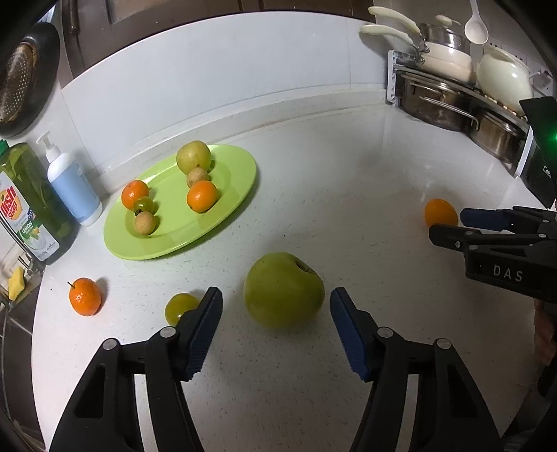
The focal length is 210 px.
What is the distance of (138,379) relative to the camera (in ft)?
0.38

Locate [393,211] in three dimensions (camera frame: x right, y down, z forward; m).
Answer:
(0.122, -0.026, 0.196)

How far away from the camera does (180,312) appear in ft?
0.43

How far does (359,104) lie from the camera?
0.43 m

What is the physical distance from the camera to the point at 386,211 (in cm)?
19.8

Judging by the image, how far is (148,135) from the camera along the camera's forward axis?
0.31 m

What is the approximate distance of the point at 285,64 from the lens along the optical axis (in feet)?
1.06

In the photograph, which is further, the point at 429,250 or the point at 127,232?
the point at 127,232

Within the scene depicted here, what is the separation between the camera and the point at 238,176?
24.4 cm

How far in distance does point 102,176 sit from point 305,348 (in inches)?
16.92

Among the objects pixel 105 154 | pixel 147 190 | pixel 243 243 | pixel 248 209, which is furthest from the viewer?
pixel 105 154

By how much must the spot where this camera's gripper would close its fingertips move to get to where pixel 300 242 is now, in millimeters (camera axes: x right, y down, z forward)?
(21, -29, 56)

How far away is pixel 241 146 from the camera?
0.34 metres

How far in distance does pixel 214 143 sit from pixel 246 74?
0.497ft

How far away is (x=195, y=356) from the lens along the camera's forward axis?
0.224 ft

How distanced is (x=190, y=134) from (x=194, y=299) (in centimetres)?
31.8

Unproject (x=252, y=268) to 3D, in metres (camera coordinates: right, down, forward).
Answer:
(-0.014, 0.019, 0.128)

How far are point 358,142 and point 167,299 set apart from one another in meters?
0.34

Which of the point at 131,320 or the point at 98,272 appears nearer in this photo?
the point at 131,320

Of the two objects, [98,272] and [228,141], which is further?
[228,141]

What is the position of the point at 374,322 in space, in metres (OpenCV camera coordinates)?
(0.041, 0.036, 0.078)

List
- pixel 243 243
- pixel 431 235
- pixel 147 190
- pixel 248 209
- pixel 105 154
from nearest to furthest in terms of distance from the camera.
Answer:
pixel 431 235 → pixel 243 243 → pixel 248 209 → pixel 147 190 → pixel 105 154

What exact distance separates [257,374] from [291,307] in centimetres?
5.7

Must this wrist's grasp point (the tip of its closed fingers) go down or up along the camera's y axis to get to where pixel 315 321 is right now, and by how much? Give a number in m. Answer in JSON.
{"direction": "down", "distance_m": 0.024}

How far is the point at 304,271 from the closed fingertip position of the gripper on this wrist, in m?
0.02

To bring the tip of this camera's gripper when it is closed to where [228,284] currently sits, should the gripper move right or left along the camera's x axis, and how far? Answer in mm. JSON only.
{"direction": "left", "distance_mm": 38}

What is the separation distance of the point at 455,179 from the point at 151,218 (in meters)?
0.40
